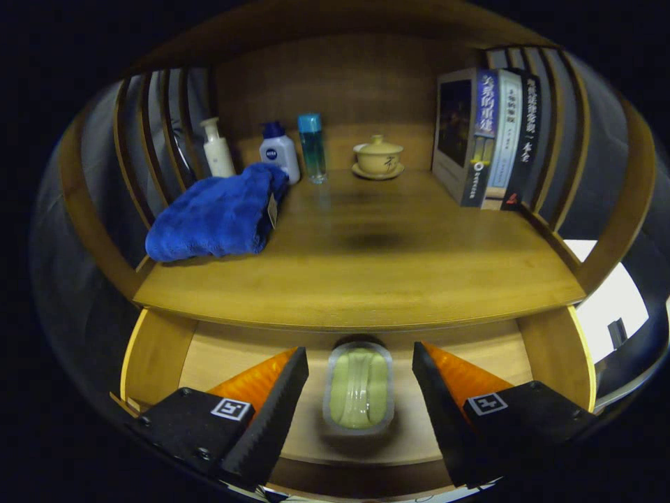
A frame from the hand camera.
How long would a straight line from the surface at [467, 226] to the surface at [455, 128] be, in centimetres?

18.3 cm

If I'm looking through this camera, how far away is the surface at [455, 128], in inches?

10.4 in

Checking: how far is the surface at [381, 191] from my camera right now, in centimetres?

34.9 cm

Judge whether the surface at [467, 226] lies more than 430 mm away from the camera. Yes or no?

no

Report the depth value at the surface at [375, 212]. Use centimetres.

29.8 cm

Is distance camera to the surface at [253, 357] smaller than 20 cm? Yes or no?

no

